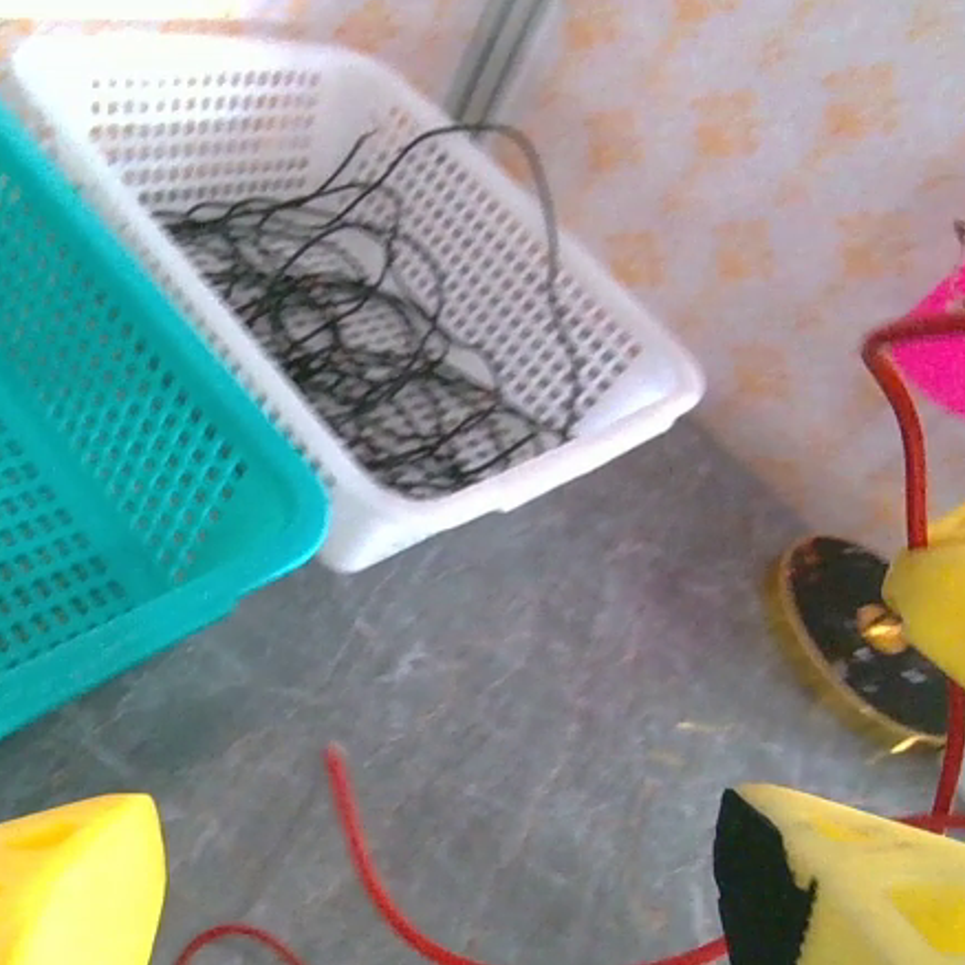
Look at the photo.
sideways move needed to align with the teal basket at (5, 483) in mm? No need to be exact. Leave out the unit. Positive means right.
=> -200
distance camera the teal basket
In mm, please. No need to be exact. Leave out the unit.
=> 400
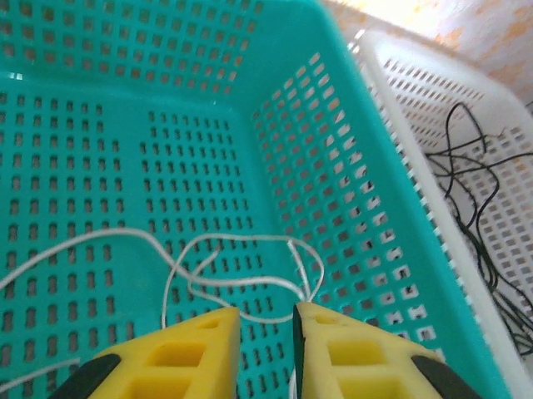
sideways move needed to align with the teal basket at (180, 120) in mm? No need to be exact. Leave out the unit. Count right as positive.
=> -69
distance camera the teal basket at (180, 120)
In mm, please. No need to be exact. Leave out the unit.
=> 259
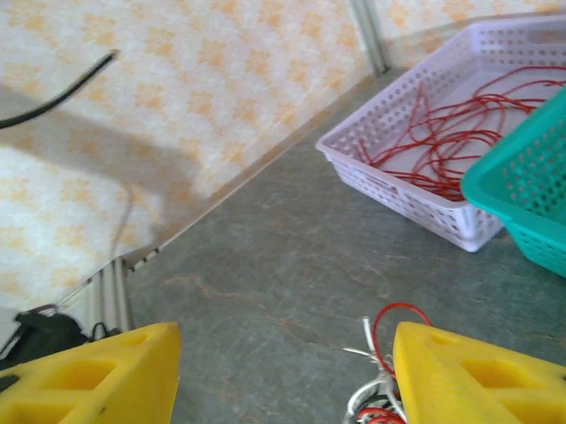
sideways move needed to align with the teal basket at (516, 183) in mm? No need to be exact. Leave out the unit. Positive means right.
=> 205
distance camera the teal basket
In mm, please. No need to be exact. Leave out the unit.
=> 307
